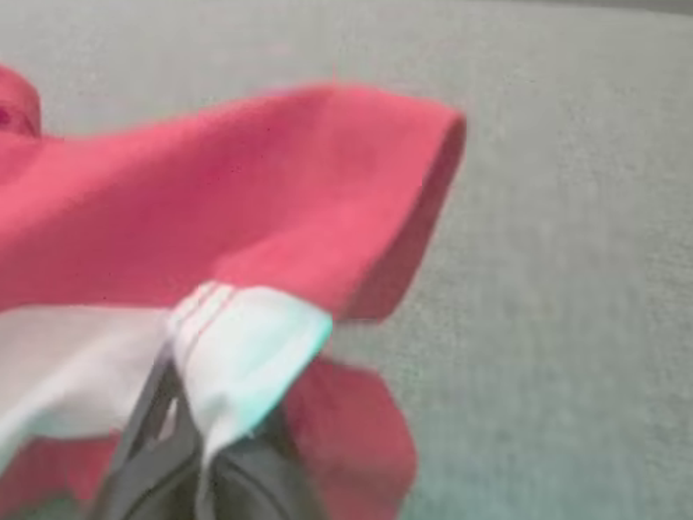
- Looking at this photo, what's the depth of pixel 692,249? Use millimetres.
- around 194 millimetres
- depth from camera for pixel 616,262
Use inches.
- around 7.3 inches
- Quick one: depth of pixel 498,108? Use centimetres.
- around 23.9 centimetres
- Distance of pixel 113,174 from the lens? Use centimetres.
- around 10.6 centimetres
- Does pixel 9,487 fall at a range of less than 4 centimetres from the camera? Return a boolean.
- false
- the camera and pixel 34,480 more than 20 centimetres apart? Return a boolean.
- false
